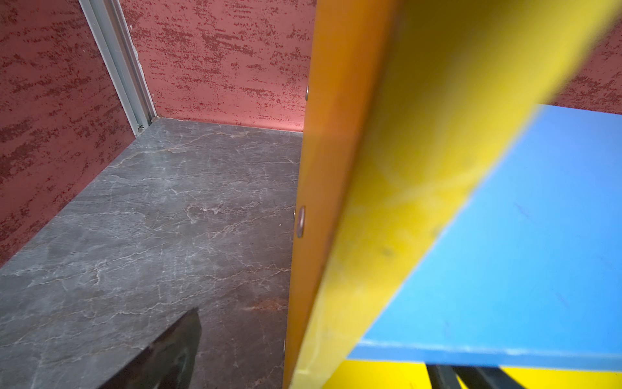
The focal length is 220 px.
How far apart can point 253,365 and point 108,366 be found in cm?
10.0

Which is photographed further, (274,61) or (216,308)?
(274,61)

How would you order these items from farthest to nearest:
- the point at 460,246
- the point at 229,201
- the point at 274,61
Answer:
1. the point at 274,61
2. the point at 229,201
3. the point at 460,246

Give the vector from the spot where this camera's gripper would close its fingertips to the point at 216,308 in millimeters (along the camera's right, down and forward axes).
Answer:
(-78, 41, 93)

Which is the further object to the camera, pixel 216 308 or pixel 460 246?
pixel 216 308

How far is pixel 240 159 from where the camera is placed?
345mm

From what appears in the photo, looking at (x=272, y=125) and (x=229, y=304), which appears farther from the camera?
(x=272, y=125)

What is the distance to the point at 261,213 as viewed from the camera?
27.1cm

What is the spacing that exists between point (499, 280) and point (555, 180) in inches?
3.21

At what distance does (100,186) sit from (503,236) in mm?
387

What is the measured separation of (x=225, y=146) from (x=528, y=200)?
365mm

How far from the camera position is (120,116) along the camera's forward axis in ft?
1.284

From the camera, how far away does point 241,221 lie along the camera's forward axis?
0.259 meters

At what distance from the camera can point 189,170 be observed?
1.030ft

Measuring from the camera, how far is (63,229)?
22.6 cm

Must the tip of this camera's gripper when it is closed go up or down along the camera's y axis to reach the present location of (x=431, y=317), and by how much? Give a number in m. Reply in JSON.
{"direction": "up", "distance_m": 0.018}

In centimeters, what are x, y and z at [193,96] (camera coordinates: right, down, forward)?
(-22.4, -17.6, 42.8)

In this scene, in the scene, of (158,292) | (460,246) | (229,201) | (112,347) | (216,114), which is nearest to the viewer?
(460,246)

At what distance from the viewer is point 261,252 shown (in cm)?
23.3

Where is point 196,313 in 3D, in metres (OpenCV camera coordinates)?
(-0.047, 0.047, 0.091)

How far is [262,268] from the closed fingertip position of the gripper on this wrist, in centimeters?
13.4

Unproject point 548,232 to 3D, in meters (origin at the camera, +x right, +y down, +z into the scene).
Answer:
(0.094, 0.014, 0.086)

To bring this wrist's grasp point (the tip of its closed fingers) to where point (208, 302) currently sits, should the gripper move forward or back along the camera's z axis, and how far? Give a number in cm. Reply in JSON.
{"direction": "forward", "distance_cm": 9.6}

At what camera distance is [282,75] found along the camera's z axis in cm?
40.1

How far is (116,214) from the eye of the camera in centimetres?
24.6

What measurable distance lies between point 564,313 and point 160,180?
36.0cm

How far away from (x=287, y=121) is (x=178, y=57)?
216 millimetres
